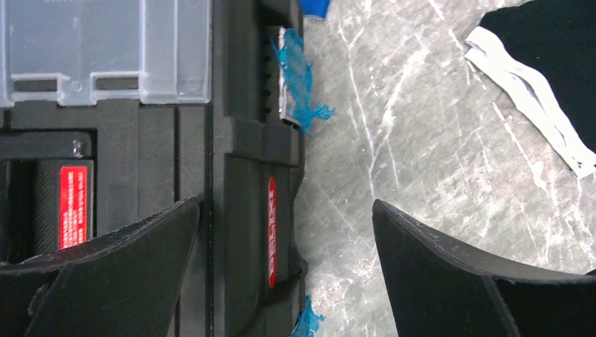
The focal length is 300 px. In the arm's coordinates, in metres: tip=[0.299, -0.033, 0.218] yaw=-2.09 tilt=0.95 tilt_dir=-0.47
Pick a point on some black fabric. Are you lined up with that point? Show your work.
Black fabric: pixel (545, 29)
Spot straight below the gripper: (297, 198)
Error right in the picture ≈ 0.267 m
Error up in the picture ≈ 0.187 m
Picture right, in the arm's axes = (cos(yaw), sin(yaw)) = (cos(-2.09), sin(-2.09)) = (-0.496, -0.868)
Picture up, in the arm's axes = (-sin(yaw), cos(yaw)) = (0.868, -0.496)
Move = error right × picture right + error up × picture up = 0.267 × (-0.496, -0.868) + 0.187 × (0.868, -0.496) = (0.030, -0.325) m
New position = tip + move = (0.299, -0.033) + (0.030, -0.325) = (0.329, -0.358) m
Length of the move = √(0.030² + (-0.325)²) = 0.326 m
Lined up (within 0.02 m)? 0.326 ≥ 0.02, so no
